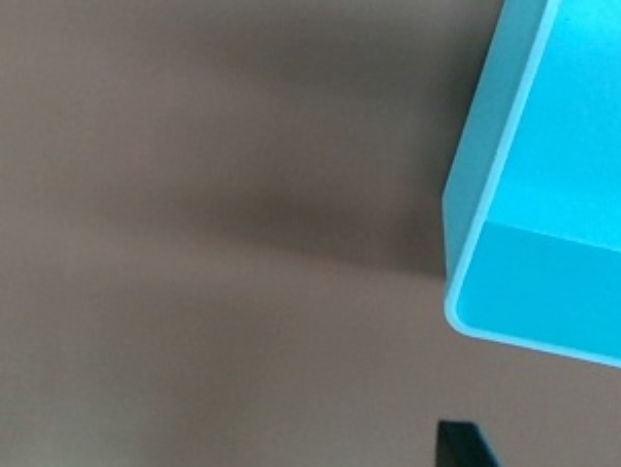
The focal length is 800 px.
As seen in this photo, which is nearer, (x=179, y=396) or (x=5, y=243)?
(x=5, y=243)

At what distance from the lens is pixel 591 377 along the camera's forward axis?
0.471 metres

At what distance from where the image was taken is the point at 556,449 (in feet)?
1.625

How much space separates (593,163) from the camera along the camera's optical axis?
1.360ft

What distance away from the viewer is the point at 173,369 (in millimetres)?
479

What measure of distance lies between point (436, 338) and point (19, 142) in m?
0.255

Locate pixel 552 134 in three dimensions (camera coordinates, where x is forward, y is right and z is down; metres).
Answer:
(0.409, 0.122, -0.051)

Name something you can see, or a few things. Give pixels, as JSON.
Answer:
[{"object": "turquoise bin", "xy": [504, 171]}]

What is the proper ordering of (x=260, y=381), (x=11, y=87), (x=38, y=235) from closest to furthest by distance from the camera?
(x=11, y=87), (x=38, y=235), (x=260, y=381)

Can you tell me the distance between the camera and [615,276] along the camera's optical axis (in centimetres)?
41.2

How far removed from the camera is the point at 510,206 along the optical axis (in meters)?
0.428

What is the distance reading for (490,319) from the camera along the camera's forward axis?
0.350m

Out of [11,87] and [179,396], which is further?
[179,396]

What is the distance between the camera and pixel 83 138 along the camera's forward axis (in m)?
0.414

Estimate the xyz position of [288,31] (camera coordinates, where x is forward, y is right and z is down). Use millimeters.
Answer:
(385, -11, -100)

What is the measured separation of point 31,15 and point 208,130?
0.350 feet

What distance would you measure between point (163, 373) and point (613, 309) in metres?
0.253

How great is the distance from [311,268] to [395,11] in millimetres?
148
